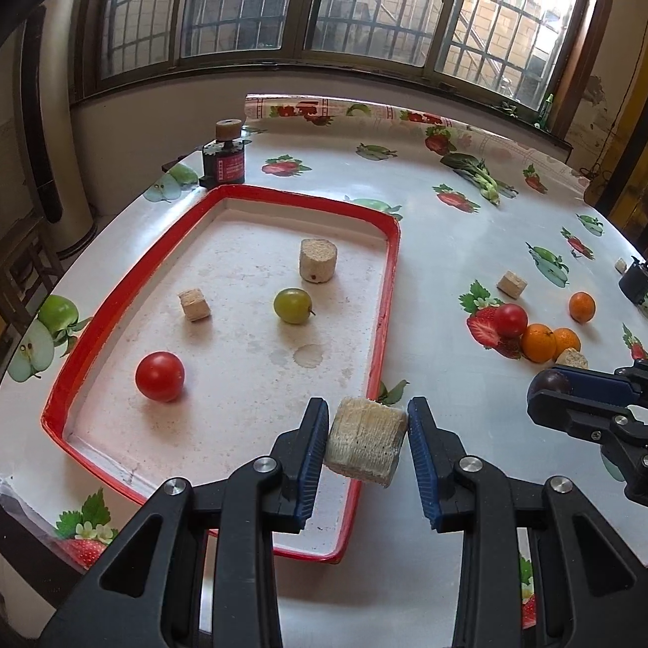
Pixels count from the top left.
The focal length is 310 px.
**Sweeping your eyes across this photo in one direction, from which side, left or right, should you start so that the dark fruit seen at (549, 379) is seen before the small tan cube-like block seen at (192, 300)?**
Right

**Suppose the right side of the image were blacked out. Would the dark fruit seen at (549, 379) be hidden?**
Yes

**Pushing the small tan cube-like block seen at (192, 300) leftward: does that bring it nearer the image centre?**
No

